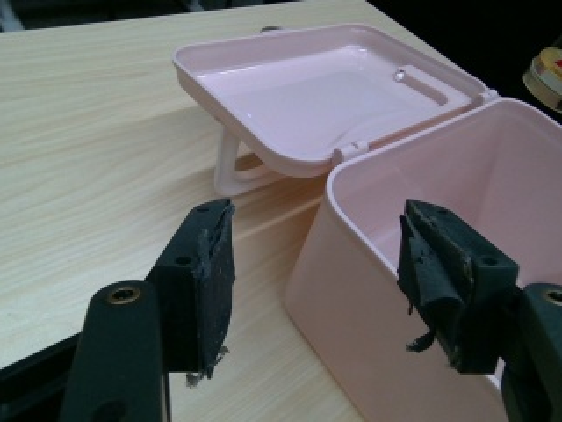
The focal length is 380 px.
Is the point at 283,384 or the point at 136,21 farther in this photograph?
the point at 136,21

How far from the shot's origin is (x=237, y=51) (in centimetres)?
30.9

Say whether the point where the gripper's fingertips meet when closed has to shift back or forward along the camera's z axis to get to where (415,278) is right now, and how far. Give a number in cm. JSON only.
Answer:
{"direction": "back", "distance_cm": 2.5}

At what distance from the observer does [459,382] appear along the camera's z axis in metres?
0.156

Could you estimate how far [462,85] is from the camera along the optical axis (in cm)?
31.8

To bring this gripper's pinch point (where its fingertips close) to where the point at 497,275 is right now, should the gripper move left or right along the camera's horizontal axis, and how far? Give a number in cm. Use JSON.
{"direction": "right", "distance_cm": 3.0}

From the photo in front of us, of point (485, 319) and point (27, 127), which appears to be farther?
point (27, 127)

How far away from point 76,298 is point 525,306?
263 mm

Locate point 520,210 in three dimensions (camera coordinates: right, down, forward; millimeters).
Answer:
(203, -1, 317)

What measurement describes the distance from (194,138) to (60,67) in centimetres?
16.6

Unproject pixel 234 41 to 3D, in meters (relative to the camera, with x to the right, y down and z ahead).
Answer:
(-0.037, -0.136, 0.305)

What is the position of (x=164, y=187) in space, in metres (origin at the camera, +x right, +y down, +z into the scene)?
(-0.099, -0.020, 0.326)

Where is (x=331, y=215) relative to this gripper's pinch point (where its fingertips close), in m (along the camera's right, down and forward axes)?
(0.013, -0.005, 0.074)

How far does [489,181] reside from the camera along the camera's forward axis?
32.8 centimetres

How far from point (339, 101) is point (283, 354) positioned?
198 millimetres

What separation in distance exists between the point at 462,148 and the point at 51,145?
0.341m

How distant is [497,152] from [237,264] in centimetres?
23.1

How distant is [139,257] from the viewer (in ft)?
0.925

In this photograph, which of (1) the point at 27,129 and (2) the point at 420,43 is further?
(2) the point at 420,43

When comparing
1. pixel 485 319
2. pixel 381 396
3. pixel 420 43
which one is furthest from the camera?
pixel 420 43

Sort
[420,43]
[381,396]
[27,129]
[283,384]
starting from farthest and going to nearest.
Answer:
[420,43] > [27,129] > [283,384] > [381,396]

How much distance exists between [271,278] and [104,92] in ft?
0.853

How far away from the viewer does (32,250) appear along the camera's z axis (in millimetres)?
268

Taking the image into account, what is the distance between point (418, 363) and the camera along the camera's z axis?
0.174m

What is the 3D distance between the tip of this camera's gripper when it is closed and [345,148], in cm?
10.5

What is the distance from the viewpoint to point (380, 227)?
1.057 feet

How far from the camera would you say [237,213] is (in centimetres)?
32.5
